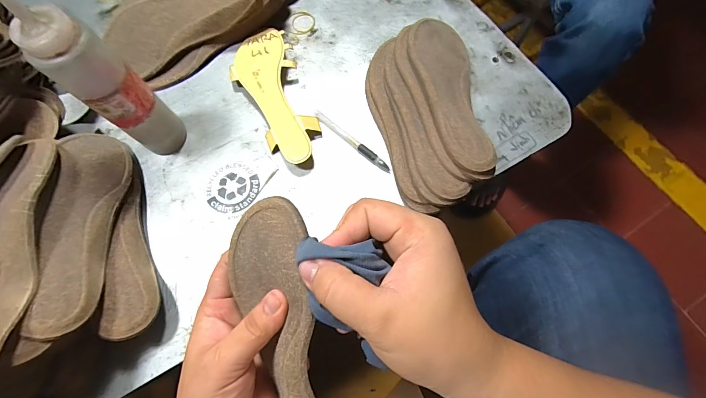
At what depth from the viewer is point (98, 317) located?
335 millimetres

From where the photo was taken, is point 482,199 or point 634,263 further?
point 482,199

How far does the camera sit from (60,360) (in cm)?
32.6

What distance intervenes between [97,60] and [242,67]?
7.45 inches

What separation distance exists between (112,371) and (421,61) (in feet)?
1.687

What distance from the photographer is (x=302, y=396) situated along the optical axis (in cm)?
23.3

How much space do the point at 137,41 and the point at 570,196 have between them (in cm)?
101.6

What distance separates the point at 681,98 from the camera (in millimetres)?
1025

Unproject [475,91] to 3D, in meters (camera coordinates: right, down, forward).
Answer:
(0.171, -0.149, 0.461)

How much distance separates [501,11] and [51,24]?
3.856ft

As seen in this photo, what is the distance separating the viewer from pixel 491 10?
107.6cm

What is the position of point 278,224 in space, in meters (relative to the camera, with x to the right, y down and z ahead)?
(-0.055, 0.019, 0.242)

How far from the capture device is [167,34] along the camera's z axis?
0.459 meters

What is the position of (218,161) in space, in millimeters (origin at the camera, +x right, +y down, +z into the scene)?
(-181, -51, 444)

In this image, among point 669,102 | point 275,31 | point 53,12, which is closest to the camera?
point 53,12

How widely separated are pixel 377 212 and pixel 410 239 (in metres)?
0.028

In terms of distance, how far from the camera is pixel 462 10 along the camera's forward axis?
1.669ft

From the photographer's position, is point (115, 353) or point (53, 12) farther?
point (115, 353)

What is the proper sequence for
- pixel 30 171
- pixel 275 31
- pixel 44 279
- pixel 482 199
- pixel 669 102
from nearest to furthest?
1. pixel 44 279
2. pixel 30 171
3. pixel 275 31
4. pixel 482 199
5. pixel 669 102

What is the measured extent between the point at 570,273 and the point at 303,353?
25.3cm

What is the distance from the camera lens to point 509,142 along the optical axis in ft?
1.430

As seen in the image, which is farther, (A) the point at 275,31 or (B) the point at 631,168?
(B) the point at 631,168

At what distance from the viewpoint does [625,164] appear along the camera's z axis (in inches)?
34.85
